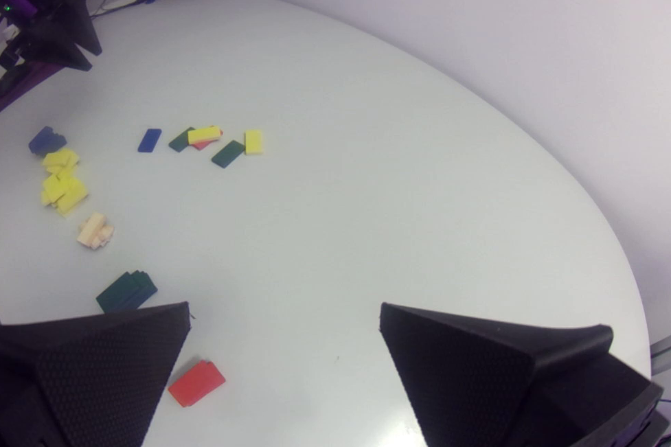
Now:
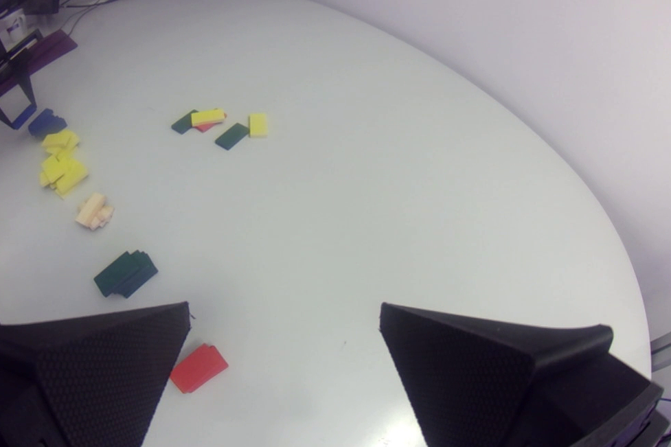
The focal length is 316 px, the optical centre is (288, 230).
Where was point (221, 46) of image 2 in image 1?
[217, 59]
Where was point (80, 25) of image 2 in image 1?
hidden
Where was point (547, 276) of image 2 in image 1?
[543, 286]
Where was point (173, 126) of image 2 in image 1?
[170, 144]
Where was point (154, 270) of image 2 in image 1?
[153, 289]
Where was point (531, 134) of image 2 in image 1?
[530, 140]
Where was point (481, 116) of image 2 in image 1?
[478, 124]
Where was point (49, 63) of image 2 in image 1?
[49, 77]
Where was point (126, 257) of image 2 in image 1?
[127, 277]
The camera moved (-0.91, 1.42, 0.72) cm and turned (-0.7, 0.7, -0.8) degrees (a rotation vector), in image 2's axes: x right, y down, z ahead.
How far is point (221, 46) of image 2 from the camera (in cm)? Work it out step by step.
In image 1: (217, 59)
Lens distortion: too large to triangulate
Depth by eye ≈ 49.1 cm
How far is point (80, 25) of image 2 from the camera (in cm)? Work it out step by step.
In image 1: hidden, so can't triangulate
Depth by eye ≈ 57.6 cm
